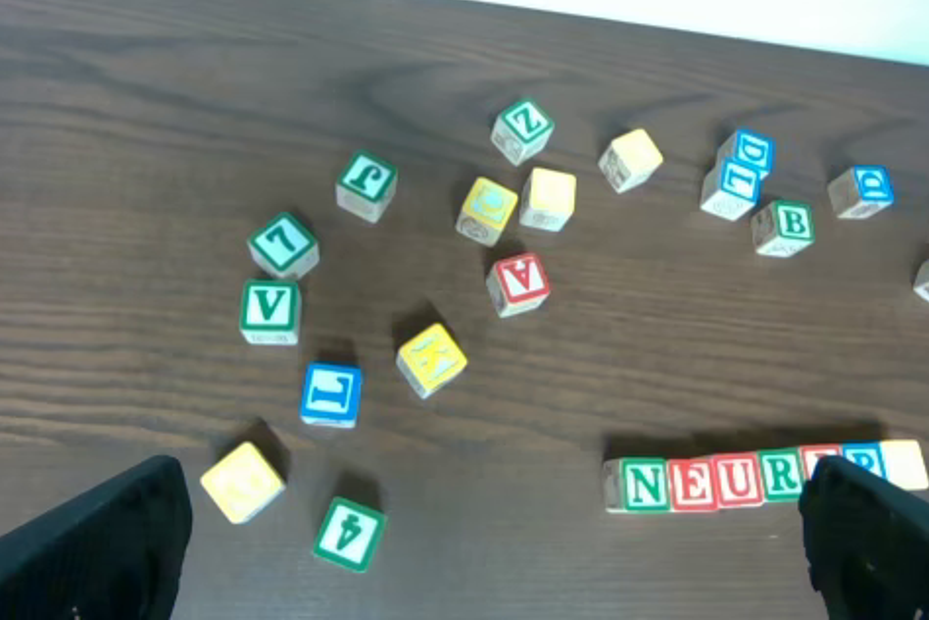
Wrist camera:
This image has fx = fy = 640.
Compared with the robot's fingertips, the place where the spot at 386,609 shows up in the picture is lower.
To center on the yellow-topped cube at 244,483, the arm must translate left.
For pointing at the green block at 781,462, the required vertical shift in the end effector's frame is down.
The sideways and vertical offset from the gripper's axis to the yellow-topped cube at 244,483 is 12.8 cm left and 17.4 cm down.
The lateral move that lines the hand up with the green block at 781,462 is 18.0 cm right.
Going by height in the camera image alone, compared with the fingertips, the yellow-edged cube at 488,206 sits higher.
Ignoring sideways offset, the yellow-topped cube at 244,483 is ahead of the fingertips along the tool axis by 17.5 cm.
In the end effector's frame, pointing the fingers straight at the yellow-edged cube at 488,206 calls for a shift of 0.1 cm left and 7.6 cm down.
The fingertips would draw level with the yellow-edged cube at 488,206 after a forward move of 32.0 cm.
